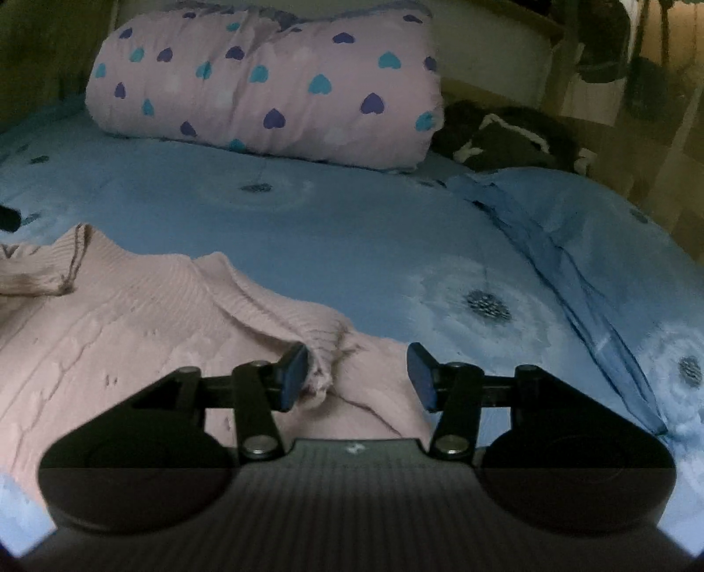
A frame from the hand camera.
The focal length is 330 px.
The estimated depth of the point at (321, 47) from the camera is 20 inches.
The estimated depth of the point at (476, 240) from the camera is 18 inches.
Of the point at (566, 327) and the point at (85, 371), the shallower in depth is the point at (85, 371).
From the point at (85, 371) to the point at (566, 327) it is 16 inches.
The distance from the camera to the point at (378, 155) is 24 inches.
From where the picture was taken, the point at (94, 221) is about 12 inches away.
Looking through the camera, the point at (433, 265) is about 14 inches away.
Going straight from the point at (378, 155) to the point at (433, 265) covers 13 inches.
